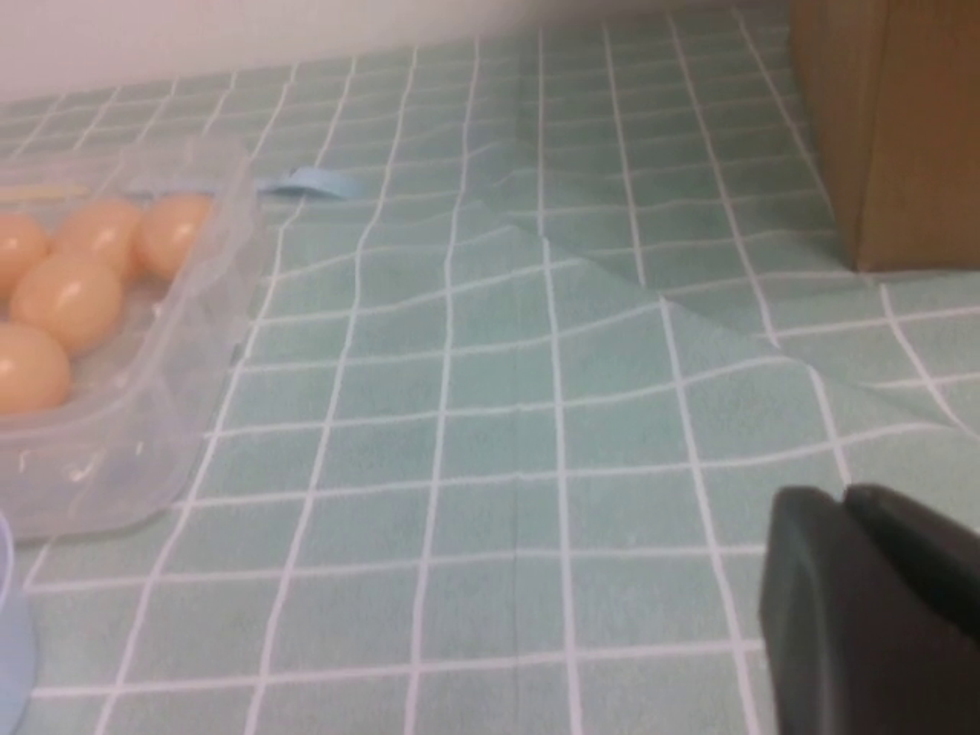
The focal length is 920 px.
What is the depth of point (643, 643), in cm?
27.7
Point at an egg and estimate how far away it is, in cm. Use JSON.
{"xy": [172, 222], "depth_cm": 46.2}
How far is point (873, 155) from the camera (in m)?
0.378
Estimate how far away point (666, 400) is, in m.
0.360
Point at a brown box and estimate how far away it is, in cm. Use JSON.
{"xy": [885, 68], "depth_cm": 35.3}
